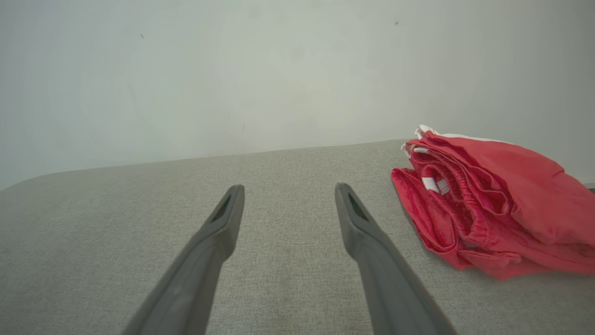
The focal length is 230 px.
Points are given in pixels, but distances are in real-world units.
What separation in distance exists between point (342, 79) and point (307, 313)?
51.9 centimetres

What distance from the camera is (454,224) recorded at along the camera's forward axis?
202mm

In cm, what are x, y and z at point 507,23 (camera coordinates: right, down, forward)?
(46.2, -35.6, 46.9)

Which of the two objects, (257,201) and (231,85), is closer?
(257,201)

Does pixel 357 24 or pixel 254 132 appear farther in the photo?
pixel 254 132

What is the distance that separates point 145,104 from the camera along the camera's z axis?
589 mm

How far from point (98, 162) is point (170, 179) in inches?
19.67

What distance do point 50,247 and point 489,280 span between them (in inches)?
18.81

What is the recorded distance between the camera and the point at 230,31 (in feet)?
1.642

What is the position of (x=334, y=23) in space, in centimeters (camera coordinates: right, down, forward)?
(8.1, -35.2, 48.7)

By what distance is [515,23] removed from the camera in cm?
46.8

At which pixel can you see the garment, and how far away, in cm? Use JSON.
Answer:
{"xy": [502, 209], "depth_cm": 16.6}

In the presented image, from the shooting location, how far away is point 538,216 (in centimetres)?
16.7

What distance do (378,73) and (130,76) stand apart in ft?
1.996

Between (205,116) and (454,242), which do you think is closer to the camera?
(454,242)

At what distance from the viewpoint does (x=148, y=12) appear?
0.483 m

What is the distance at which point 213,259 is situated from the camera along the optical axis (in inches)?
2.95

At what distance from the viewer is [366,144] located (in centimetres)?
45.0
